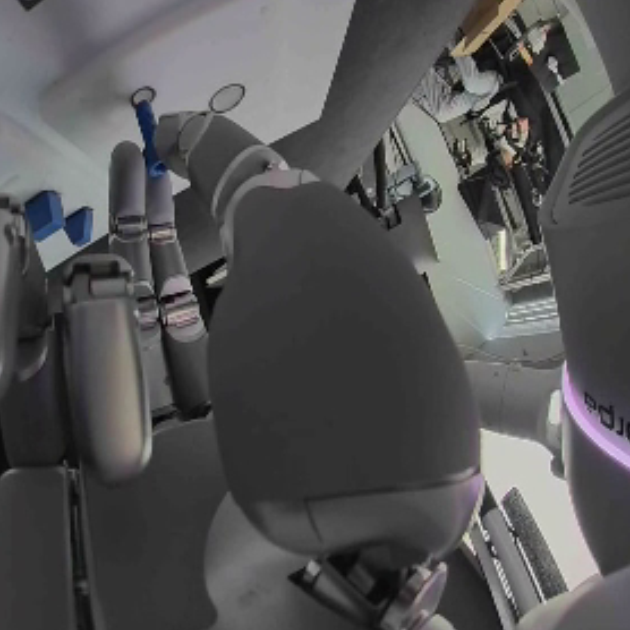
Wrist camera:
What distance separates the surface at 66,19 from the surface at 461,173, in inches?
145.4 in

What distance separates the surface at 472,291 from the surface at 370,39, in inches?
159.3 in

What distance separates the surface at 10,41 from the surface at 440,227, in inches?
152.6 in

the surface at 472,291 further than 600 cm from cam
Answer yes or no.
no

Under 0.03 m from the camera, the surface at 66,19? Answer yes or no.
no

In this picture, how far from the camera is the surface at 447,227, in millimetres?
3504 mm

